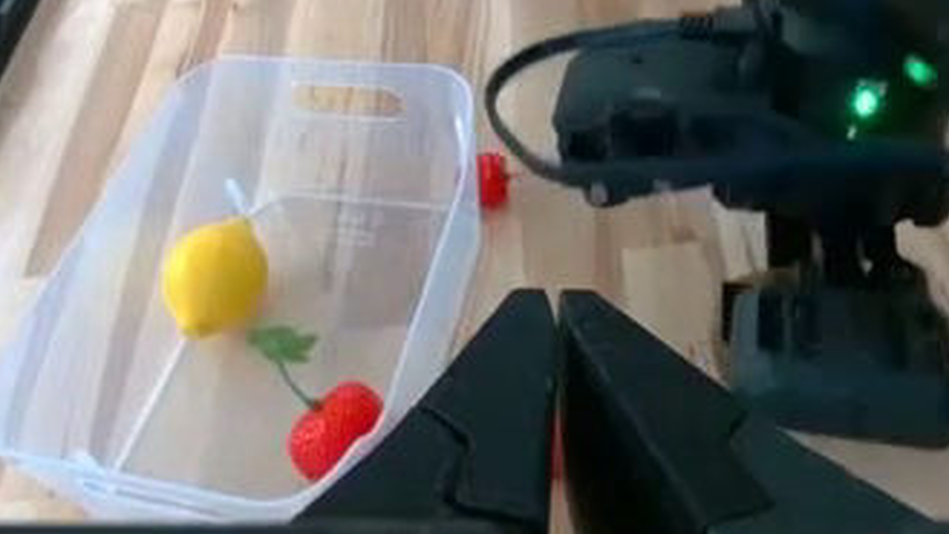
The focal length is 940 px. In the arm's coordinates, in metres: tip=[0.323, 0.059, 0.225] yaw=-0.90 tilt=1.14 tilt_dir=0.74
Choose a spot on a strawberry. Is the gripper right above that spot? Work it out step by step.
Strawberry: at (333, 425)
Spot straight below the gripper: below the image
Error right in the image ~ -0.110 m
Error up in the image ~ 0.132 m
Image right, in the arm's axes = (cos(yaw), sin(yaw)) = (cos(-0.90), sin(-0.90)) = (0.622, -0.783)
Image up, in the arm's axes = (-sin(yaw), cos(yaw)) = (0.783, 0.622)
Move = error right * image right + error up * image up = -0.110 * (0.622, -0.783) + 0.132 * (0.783, 0.622) = (0.035, 0.168) m
New position = tip + move = (0.323, 0.059) + (0.035, 0.168) = (0.358, 0.227) m
Distance to move = sqrt(0.035**2 + 0.168**2) = 0.172 m
Lined up (within 0.02 m)? 0.172 >= 0.02, so no
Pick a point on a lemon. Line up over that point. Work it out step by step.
Lemon: at (217, 275)
Spot straight below the gripper: below the image
Error right in the image ~ -0.166 m
Error up in the image ~ 0.202 m
Image right, in the arm's axes = (cos(yaw), sin(yaw)) = (cos(-0.90), sin(-0.90)) = (0.622, -0.783)
Image up, in the arm's axes = (-sin(yaw), cos(yaw)) = (0.783, 0.622)
Move = error right * image right + error up * image up = -0.166 * (0.622, -0.783) + 0.202 * (0.783, 0.622) = (0.055, 0.256) m
New position = tip + move = (0.323, 0.059) + (0.055, 0.256) = (0.378, 0.315) m
Distance to move = sqrt(0.055**2 + 0.256**2) = 0.262 m
Lined up to begin with (within 0.02 m)? 0.262 >= 0.02, so no
